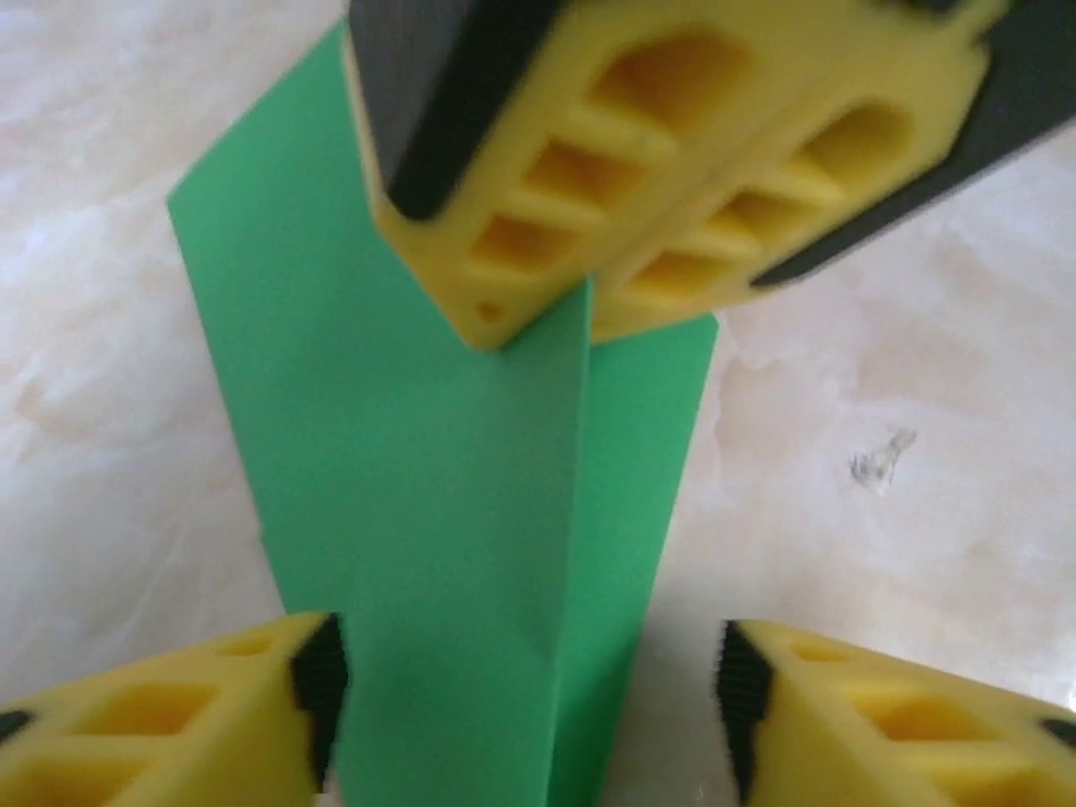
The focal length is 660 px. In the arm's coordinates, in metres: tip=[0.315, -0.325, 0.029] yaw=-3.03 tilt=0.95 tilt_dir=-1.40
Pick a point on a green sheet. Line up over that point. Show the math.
Green sheet: pixel (424, 537)
Going straight down, the gripper lands at: (532, 650)
Offset right in the image: about -0.016 m
Offset up in the image: about 0.016 m
Image right, in the arm's axes = (cos(yaw), sin(yaw)) = (cos(-3.03), sin(-3.03)) = (-0.994, -0.111)
Image up, in the arm's axes = (-sin(yaw), cos(yaw)) = (0.111, -0.994)
Move = offset right * image right + offset up * image up = -0.016 * (-0.994, -0.111) + 0.016 * (0.111, -0.994) = (0.018, -0.014) m
Goal = tip + move = (0.315, -0.325) + (0.018, -0.014) = (0.333, -0.339) m
Distance to move = sqrt(0.018^2 + (-0.014)^2) = 0.023 m
Already lined up (within 0.02 m)? 0.023 >= 0.02, so no
